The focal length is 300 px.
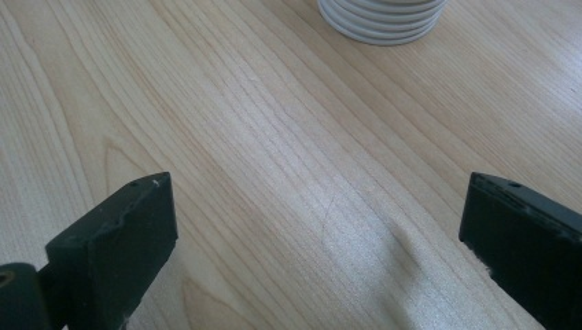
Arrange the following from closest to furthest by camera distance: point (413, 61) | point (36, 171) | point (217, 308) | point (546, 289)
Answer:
1. point (546, 289)
2. point (217, 308)
3. point (36, 171)
4. point (413, 61)

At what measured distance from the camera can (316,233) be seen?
119 millimetres

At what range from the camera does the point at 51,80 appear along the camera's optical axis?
0.148 m

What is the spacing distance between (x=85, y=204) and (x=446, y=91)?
17.5 centimetres

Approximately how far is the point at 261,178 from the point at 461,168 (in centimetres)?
9.0

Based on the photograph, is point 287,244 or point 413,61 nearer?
point 287,244

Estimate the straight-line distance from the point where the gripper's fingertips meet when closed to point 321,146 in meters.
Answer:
0.028

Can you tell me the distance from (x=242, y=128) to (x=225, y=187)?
30mm

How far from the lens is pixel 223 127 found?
5.47 inches

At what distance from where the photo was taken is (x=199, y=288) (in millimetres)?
110

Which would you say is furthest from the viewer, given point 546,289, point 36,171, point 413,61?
point 413,61

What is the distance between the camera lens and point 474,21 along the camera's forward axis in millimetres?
174

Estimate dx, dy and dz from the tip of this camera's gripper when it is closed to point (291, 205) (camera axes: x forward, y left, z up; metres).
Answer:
(0.012, 0.008, -0.010)

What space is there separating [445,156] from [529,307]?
0.254 feet

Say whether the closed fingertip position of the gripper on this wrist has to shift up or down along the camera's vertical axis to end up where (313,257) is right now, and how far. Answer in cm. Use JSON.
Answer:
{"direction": "down", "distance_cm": 2.9}

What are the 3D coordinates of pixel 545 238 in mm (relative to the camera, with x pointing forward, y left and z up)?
(64, -55, -16)

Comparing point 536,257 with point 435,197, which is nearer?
point 536,257

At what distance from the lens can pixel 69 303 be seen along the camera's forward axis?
0.056m

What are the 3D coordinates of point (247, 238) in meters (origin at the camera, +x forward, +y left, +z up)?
(0.118, 0.017, -0.029)

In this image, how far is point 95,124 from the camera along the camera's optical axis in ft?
0.453

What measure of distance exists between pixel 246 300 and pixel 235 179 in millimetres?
48

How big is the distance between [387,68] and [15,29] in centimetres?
20.2

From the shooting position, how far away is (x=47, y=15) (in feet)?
0.549

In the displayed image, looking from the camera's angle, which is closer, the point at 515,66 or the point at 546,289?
the point at 546,289

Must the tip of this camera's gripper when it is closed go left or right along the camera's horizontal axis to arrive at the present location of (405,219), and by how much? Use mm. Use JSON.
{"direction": "right", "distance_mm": 39}

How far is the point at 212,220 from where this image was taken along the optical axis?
0.395ft

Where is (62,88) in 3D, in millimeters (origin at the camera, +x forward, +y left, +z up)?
(146, 113, 38)
